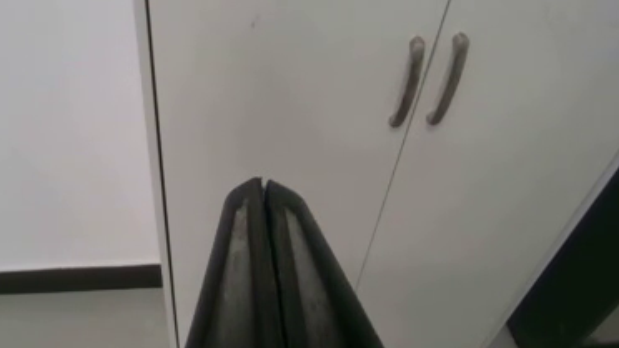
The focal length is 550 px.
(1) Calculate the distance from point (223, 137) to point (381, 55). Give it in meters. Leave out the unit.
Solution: 0.162
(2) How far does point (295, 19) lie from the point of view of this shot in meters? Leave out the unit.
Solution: 0.469
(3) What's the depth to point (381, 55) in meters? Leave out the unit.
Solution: 0.516
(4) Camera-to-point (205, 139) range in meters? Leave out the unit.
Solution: 0.529
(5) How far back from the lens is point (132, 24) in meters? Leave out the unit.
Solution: 0.742
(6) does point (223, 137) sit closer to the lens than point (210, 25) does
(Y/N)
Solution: N
